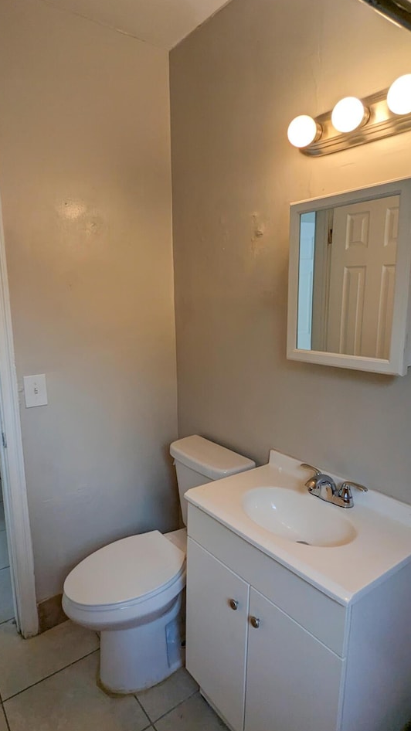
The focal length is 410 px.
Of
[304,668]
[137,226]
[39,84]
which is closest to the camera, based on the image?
[304,668]

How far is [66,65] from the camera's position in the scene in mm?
1592

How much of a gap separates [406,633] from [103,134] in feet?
6.71

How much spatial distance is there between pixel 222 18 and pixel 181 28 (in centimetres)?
22

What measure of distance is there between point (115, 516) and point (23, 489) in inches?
19.6

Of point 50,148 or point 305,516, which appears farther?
point 50,148

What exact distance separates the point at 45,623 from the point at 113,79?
2.39 metres

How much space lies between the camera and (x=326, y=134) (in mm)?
1226

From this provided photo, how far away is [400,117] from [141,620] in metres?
1.74

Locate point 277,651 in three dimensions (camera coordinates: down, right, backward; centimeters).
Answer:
(76, 19, -110)

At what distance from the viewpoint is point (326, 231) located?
1250 mm

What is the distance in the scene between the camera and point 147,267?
6.36ft

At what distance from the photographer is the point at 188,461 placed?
1728 millimetres

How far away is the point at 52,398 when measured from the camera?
1.72 metres

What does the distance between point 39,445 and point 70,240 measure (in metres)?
0.86

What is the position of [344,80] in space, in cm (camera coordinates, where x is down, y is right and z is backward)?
(-82, 40, -118)

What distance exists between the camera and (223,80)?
159 centimetres

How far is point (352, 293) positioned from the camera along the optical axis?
122cm

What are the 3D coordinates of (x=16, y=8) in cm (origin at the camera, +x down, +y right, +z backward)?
(-128, -68, -146)

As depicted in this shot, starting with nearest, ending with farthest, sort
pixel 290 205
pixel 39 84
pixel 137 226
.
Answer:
pixel 290 205, pixel 39 84, pixel 137 226

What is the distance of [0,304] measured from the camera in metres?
1.55

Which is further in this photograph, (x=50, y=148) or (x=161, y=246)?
(x=161, y=246)

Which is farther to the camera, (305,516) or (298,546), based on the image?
(305,516)
